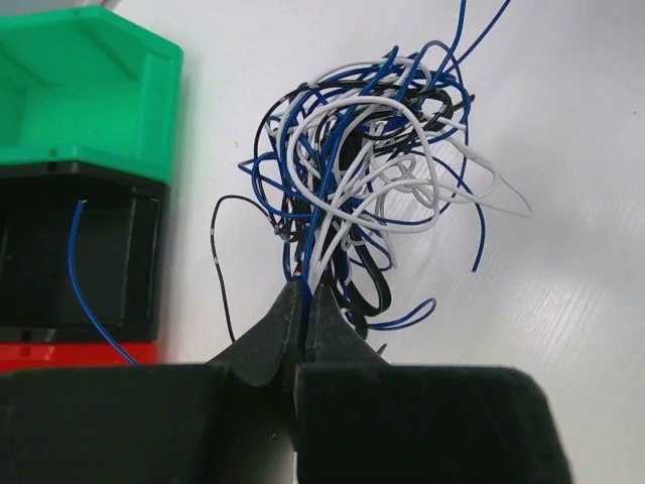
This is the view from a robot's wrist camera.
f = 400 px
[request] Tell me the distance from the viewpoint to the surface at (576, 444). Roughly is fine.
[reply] 26 centimeters
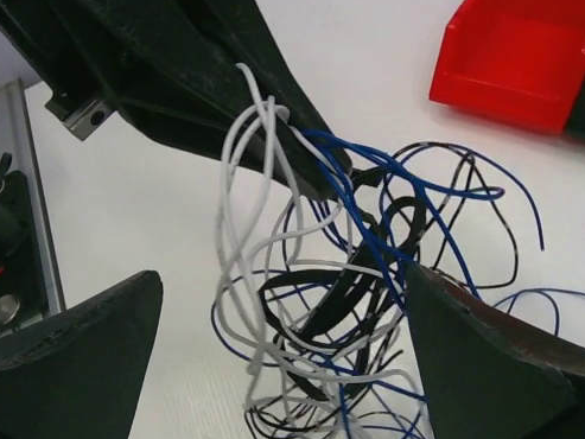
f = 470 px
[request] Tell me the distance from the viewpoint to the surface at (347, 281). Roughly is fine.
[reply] 17 centimeters
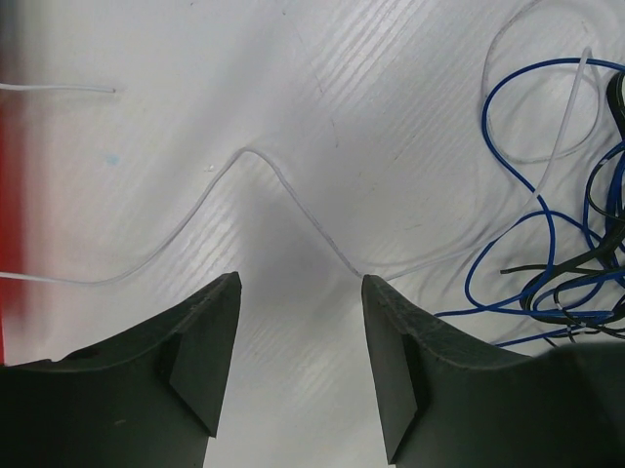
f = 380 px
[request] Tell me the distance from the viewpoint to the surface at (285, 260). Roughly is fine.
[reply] 18 centimeters
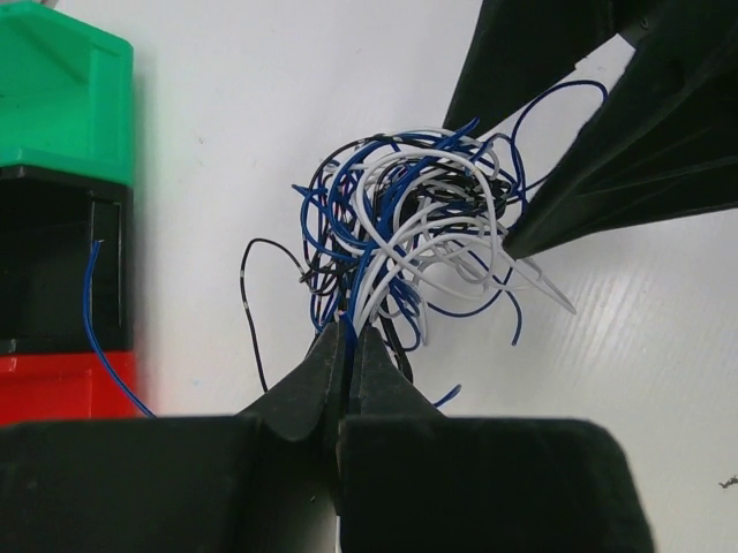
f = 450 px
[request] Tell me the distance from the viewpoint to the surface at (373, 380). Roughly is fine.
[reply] 9 centimeters
